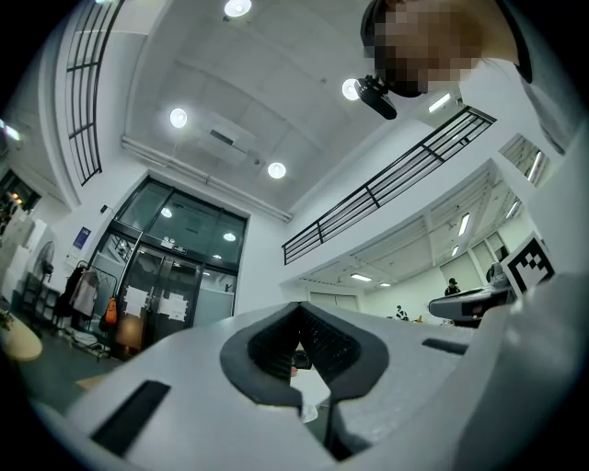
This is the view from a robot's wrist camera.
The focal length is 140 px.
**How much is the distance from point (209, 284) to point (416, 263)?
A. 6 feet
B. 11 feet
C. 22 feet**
C. 22 feet

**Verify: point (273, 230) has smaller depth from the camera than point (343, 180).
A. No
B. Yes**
A. No

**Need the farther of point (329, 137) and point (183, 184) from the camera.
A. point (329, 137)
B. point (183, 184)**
A. point (329, 137)

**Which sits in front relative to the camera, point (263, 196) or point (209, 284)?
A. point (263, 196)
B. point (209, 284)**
B. point (209, 284)

